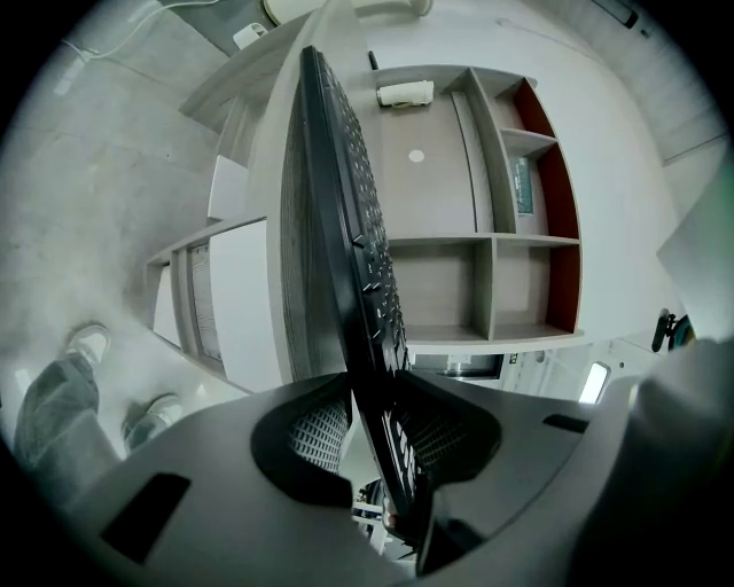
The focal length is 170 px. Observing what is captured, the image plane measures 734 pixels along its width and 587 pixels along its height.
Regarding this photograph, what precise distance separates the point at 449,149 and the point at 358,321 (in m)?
0.685

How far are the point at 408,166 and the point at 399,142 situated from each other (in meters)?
0.111

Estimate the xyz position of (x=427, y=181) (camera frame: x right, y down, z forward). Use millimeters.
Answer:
(187, -364, 495)

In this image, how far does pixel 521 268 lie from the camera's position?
45.2cm

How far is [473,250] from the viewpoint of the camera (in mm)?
481

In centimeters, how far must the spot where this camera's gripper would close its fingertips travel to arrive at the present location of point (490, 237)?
41.2

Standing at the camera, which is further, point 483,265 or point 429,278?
point 429,278

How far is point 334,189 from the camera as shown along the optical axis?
0.082m

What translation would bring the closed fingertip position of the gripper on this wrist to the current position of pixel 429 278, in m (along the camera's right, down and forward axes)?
(0.180, -0.100, 0.419)

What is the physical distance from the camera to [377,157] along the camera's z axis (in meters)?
0.482

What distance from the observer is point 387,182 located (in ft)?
1.728

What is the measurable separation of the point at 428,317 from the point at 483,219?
36.1cm

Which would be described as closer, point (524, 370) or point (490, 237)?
point (490, 237)

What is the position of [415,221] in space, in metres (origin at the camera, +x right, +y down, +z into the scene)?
(0.146, -0.227, 0.521)

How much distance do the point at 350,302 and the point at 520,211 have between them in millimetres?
540

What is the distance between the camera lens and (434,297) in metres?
0.533

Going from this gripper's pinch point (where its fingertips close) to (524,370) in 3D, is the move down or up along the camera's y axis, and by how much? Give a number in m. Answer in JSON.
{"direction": "down", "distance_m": 0.261}

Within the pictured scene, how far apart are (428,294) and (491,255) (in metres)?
0.225

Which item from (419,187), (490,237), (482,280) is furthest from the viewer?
(419,187)

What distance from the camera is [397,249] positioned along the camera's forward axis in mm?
535

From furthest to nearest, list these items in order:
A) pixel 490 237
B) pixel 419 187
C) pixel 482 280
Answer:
pixel 419 187 → pixel 482 280 → pixel 490 237

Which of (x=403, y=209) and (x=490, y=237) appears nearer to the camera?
(x=490, y=237)

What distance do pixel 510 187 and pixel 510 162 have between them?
3.70 inches

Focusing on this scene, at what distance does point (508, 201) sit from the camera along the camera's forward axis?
13.64 inches

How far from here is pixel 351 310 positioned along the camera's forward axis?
0.089 meters

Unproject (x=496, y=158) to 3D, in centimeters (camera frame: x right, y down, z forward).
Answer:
(35.9, -38.2, 35.3)
